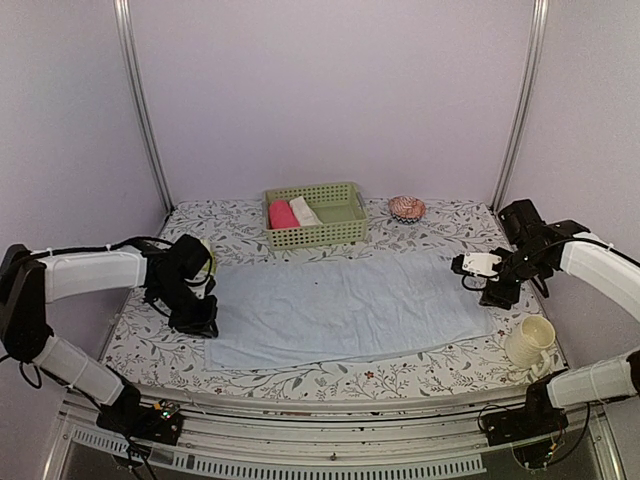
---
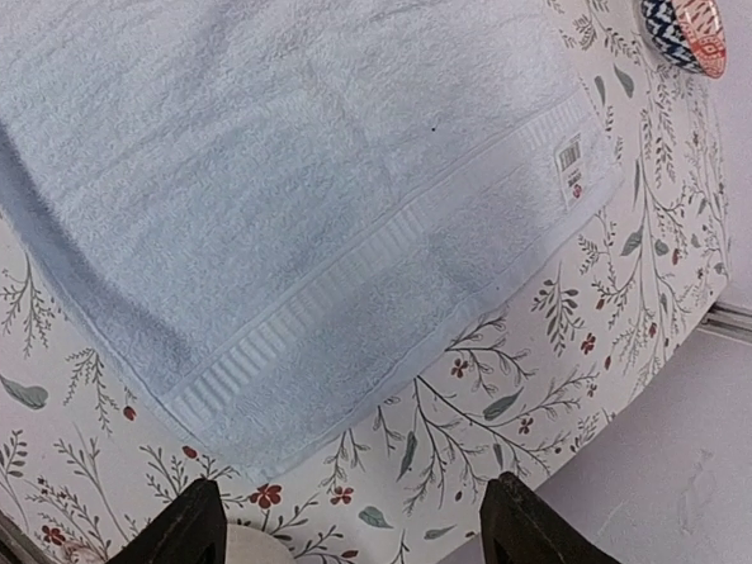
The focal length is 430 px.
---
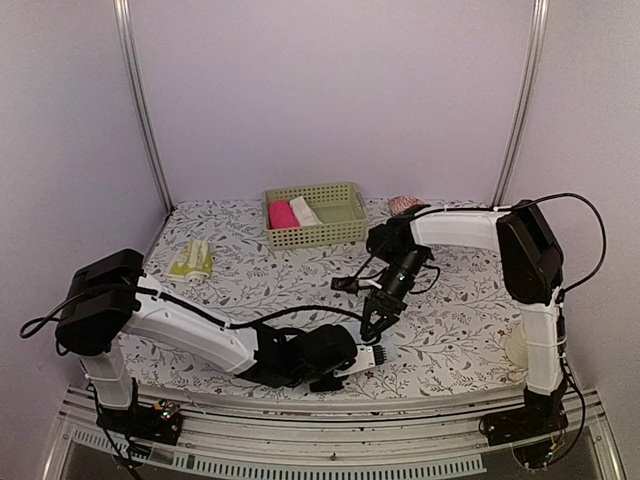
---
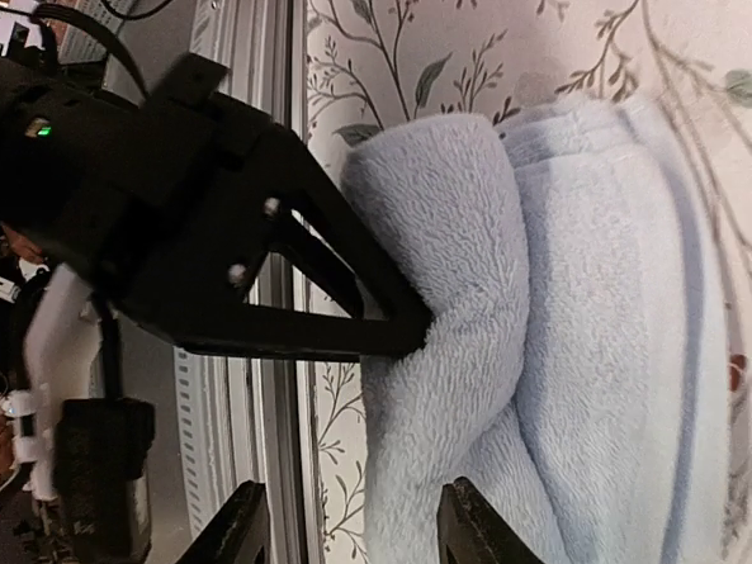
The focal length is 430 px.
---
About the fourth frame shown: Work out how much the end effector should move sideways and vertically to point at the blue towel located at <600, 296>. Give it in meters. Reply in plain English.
Move 0.078 metres to the right and 0.031 metres up to align with the blue towel located at <600, 296>.
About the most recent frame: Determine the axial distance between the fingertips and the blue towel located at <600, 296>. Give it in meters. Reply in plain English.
Close to 0.044 metres.
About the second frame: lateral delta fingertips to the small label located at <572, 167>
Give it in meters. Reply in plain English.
Around 0.149 metres to the right.
